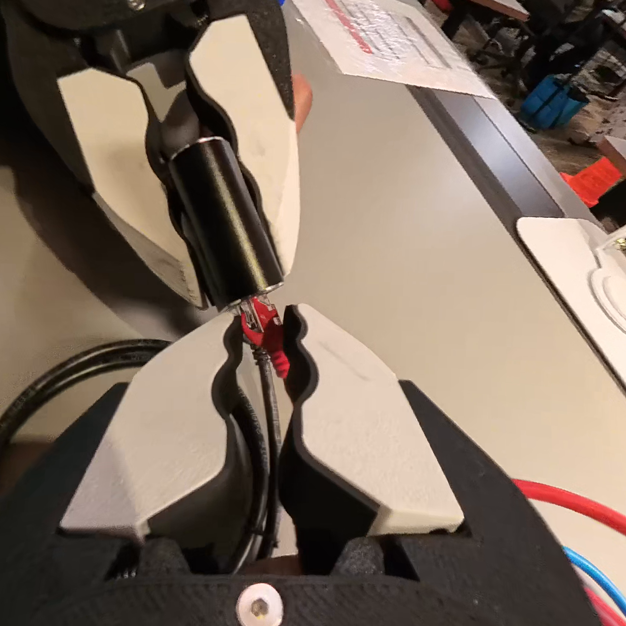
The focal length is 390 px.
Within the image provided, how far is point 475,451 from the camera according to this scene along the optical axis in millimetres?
79

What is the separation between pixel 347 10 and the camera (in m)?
0.54

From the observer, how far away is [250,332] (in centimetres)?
13.3

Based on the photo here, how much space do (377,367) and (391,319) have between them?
172mm

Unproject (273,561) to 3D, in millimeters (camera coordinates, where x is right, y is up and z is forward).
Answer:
(-17, -104, 154)

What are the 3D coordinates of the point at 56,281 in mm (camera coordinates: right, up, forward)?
(-126, 15, 178)

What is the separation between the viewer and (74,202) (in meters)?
0.21

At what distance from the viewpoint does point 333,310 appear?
0.820 ft

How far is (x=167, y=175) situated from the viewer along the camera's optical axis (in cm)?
14.6

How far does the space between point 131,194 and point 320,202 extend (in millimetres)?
188

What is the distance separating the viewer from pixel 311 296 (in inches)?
9.79

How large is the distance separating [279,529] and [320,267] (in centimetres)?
16.2

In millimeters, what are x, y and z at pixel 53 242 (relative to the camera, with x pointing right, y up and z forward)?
(-133, 36, 188)

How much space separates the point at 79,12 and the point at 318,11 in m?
0.46

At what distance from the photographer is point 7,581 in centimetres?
4.9

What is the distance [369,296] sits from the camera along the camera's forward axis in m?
0.27
